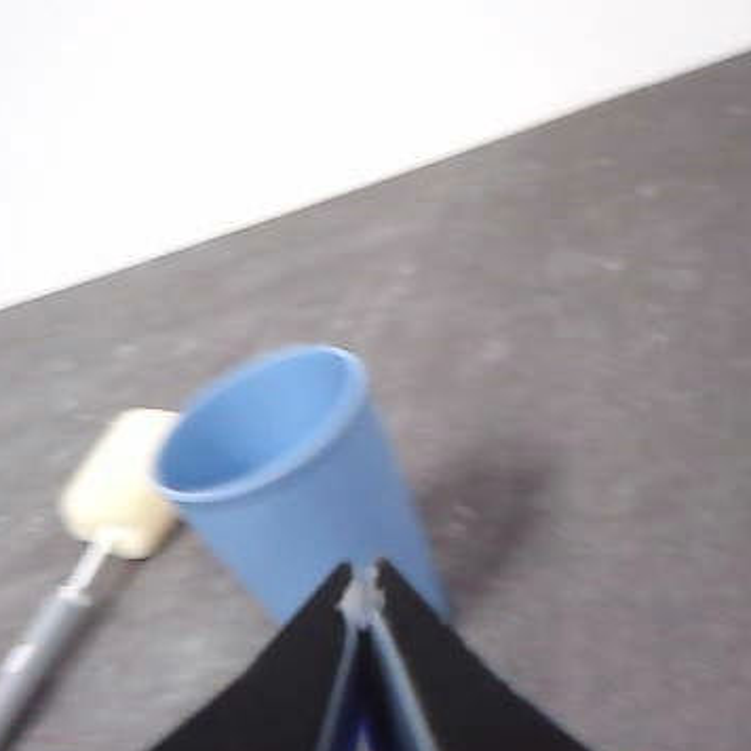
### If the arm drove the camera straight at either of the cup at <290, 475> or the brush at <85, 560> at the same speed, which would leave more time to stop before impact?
the brush

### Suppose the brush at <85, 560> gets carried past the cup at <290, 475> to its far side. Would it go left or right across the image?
right

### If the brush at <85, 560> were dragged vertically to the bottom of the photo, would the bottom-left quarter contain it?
yes

